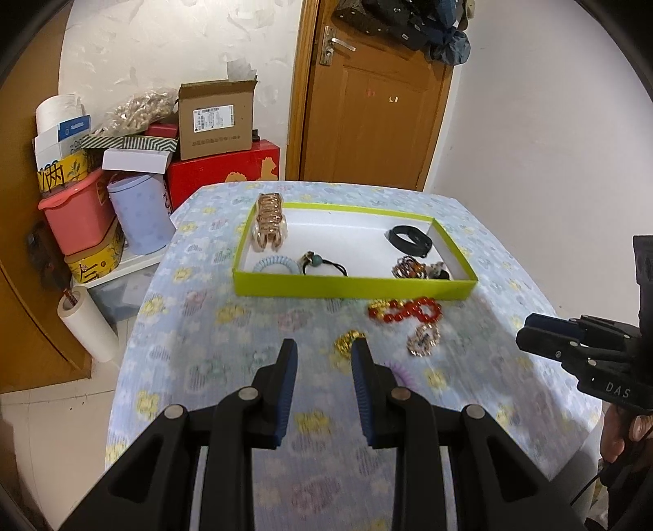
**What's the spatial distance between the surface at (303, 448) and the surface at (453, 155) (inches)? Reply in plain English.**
Measured point to point, the surface at (303, 448) and the surface at (453, 155) are 64.2 in apart.

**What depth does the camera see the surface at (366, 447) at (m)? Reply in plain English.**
From the viewpoint of this photo, the surface at (366, 447) is 0.155 m away.

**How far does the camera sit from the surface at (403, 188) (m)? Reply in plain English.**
Looking through the camera, the surface at (403, 188) is about 1.392 m away.

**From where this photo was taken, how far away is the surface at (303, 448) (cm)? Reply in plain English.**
From where the picture was taken, the surface at (303, 448) is about 15.1 cm away.

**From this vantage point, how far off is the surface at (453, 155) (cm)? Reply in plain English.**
The range from the camera to the surface at (453, 155) is 125.0 cm.

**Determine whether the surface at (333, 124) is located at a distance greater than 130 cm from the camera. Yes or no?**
no

